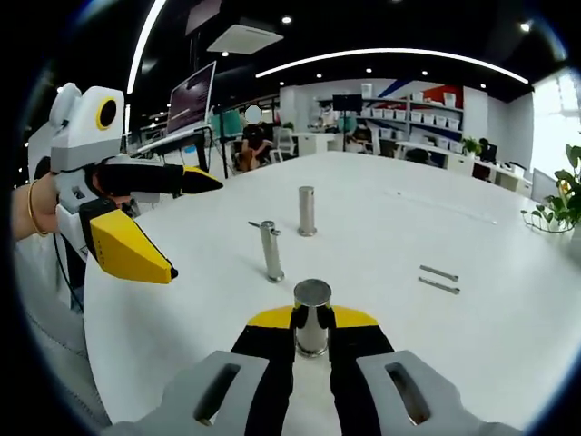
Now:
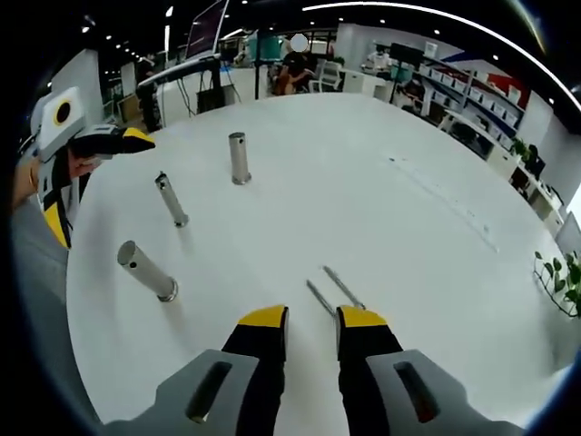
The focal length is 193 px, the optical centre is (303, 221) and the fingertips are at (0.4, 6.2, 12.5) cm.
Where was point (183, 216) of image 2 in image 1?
[279, 271]
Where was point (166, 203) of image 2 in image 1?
[265, 255]
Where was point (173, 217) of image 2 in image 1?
[269, 272]
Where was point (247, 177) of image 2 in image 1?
[313, 229]
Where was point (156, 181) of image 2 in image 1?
[262, 227]
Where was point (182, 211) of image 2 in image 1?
[278, 265]
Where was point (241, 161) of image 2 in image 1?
[310, 213]
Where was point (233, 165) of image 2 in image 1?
[302, 218]
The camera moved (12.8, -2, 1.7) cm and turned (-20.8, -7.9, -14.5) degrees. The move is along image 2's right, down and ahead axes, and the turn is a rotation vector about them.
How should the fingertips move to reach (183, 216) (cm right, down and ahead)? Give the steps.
In image 1: (279, 271)
Lens distortion: too large to triangulate
Depth ~ 17.9 cm
Right of the camera ~ -12.9 cm
Down from the camera ~ -0.5 cm
From the fingertips = (right, down, depth) - fingertips = (-12.9, -0.5, 17.9) - (0.4, 6.2, 12.5) = (-13.3, -6.7, 5.4) cm
Between the fingers? no
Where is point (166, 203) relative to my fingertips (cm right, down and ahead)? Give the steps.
In image 1: (265, 255)
Lens distortion: too large to triangulate
Depth ~ 15.4 cm
Right of the camera ~ -13.4 cm
Down from the camera ~ -1.8 cm
From the fingertips = (right, down, depth) - fingertips = (-13.4, -1.8, 15.4) - (0.4, 6.2, 12.5) = (-13.8, -8.0, 2.9) cm
Between the fingers? no
